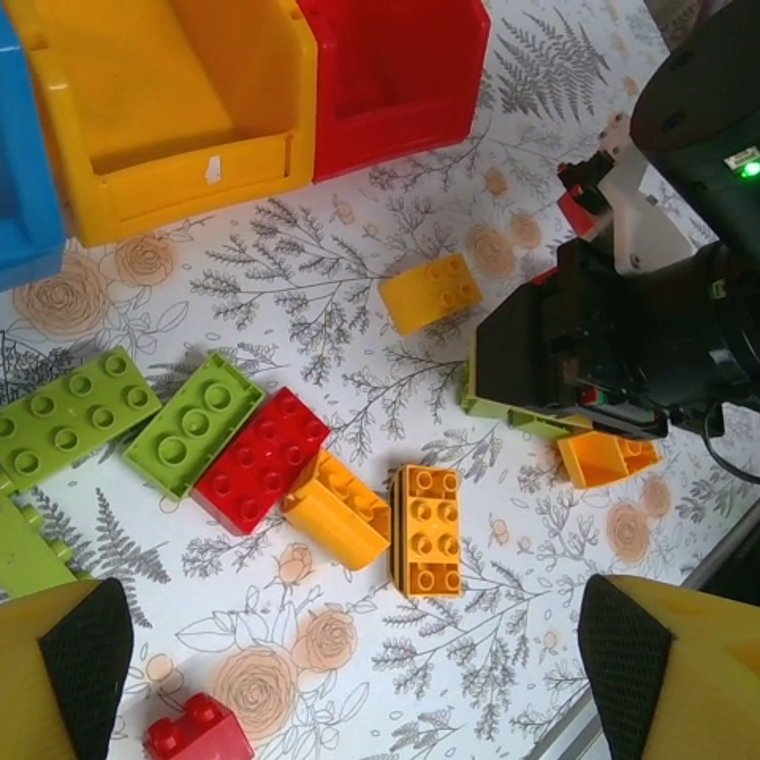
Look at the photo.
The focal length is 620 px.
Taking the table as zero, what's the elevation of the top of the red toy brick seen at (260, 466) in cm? Approximately 2.3 cm
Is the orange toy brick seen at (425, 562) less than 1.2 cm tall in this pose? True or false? False
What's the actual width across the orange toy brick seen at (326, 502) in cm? Approximately 5.0 cm
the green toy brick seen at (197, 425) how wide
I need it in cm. Approximately 3.1 cm
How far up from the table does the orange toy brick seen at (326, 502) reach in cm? Approximately 3.7 cm
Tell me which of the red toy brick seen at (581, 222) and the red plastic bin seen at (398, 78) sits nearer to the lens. The red toy brick
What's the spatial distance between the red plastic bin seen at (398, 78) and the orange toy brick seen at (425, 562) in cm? Approximately 29.4 cm
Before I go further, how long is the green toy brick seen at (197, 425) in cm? Approximately 6.3 cm
